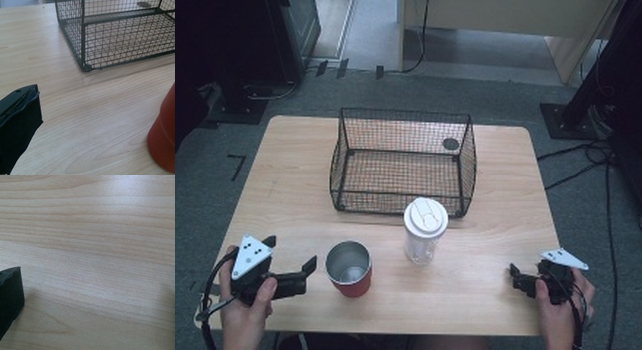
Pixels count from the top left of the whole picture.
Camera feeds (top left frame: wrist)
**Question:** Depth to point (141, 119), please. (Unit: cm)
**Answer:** 23.8

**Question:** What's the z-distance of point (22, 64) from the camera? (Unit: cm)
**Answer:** 31.5

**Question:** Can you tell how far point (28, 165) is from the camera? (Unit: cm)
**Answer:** 19.8

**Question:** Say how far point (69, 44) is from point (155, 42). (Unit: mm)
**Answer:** 205

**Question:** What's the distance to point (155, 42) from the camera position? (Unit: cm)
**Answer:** 36.9

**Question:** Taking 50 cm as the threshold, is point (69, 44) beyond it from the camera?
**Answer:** Nope

